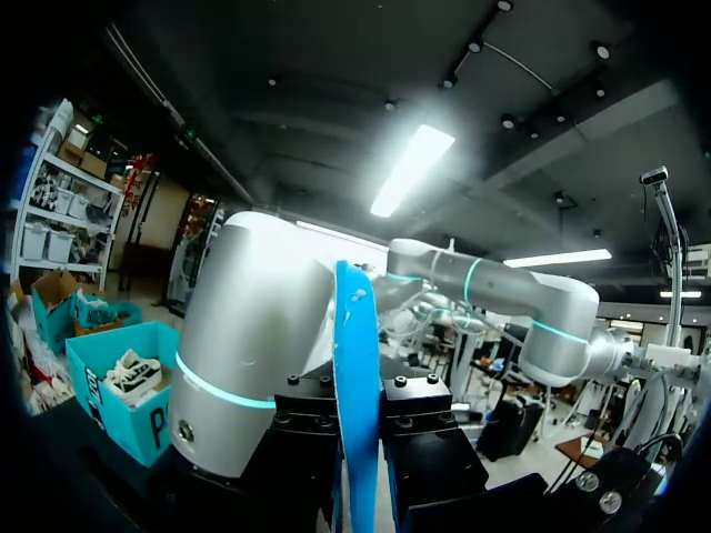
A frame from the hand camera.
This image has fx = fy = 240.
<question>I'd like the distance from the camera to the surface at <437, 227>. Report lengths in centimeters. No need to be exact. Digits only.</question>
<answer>382</answer>
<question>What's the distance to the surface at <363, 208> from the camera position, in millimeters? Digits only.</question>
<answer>4000</answer>
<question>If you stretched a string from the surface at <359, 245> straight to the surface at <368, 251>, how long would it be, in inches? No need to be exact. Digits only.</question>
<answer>8</answer>
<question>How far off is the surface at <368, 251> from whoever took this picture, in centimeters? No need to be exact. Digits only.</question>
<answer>434</answer>
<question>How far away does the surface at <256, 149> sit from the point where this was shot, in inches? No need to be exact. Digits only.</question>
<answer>123</answer>
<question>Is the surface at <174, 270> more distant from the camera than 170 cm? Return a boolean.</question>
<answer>true</answer>
